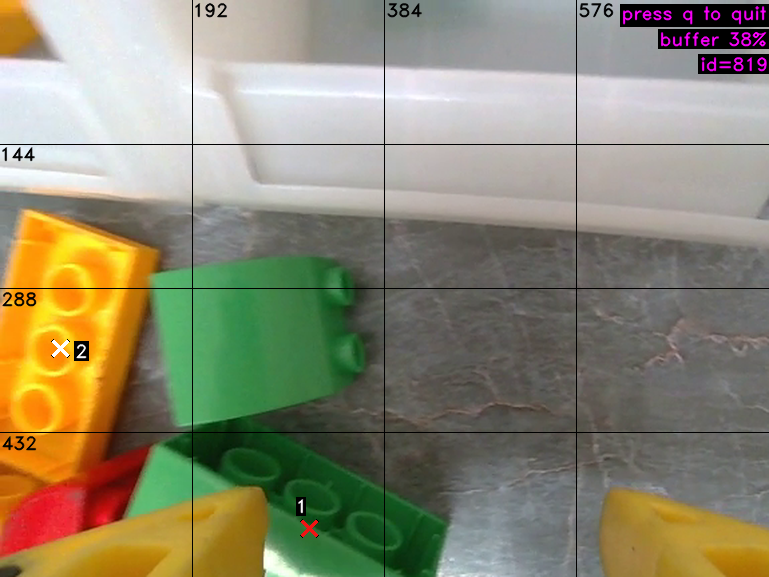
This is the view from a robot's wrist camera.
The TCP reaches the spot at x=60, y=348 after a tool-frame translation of 95mm left, 8mm up and 46mm forward.
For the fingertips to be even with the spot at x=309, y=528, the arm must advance 6mm.
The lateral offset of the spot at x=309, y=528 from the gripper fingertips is 25mm left.
